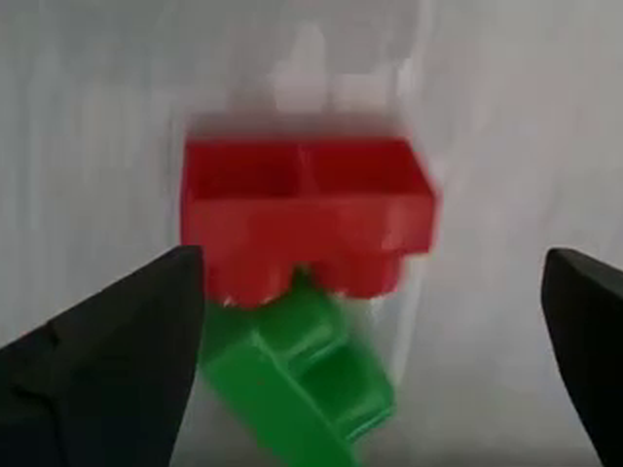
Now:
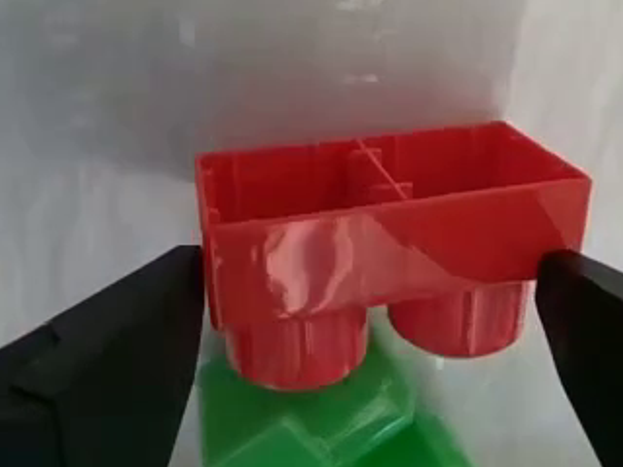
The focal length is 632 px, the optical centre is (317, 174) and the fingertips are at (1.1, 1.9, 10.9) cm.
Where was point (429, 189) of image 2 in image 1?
[339, 186]
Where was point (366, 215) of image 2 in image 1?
[291, 206]
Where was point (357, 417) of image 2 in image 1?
[304, 339]
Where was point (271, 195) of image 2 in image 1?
[237, 174]
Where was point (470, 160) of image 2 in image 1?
[373, 163]
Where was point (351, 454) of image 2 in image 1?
[301, 366]
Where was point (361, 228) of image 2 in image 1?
[287, 214]
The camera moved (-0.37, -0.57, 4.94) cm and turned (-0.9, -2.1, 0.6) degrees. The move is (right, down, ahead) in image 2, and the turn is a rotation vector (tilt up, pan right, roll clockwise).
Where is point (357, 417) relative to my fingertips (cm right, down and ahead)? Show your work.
Match in image 1: (304, 339)
Lens distortion: small
Without the rotation = (304, 339) rotated by (0.9, 2.1, -0.6) degrees = (329, 328)
Disparity in y = 328 - 417 = -89 px
Pixels from centre = 328 - 174 = 154 px
Depth = (focal length * move down - pixels from centre * move ahead) / disparity = (632 * (-0.57) - 154 * 4.94) / (-89) = (-360.24 - 760.76) / (-89) = -1121 / (-89) = 12.6 cm
Right of the camera = (x - centre x) * depth / focal length = (357 - 317) * 12.6 / 632 = 0.8 cm
Down from the camera = (y - centre y) * depth / focal length = (417 - 174) * 12.6 / 632 = 4.8 cm
Offset = (right, down, depth) - fingertips = (0.8, 4.8, 12.6) - (1.1, 1.9, 10.9) = (-0.3, 2.9, 1.7) cm
Between the fingers? no
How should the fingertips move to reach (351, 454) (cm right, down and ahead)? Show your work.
Match in image 1: (301, 366)
Lens distortion: small
Without the rotation = (301, 366) rotated by (0.9, 2.1, -0.6) degrees = (326, 355)
Disparity in y = 355 - 454 = -99 px
Pixels from centre = 355 - 174 = 181 px
Depth = (focal length * move down - pixels from centre * move ahead) / disparity = (632 * (-0.57) - 181 * 4.94) / (-99) = (-360.24 - 894.14) / (-99) = -1254.38 / (-99) = 12.7 cm
Right of the camera = (x - centre x) * depth / focal length = (351 - 317) * 12.7 / 632 = 0.7 cm
Down from the camera = (y - centre y) * depth / focal length = (454 - 174) * 12.7 / 632 = 5.6 cm
Offset = (right, down, depth) - fingertips = (0.7, 5.6, 12.7) - (1.1, 1.9, 10.9) = (-0.4, 3.7, 1.8) cm
Between the fingers? no
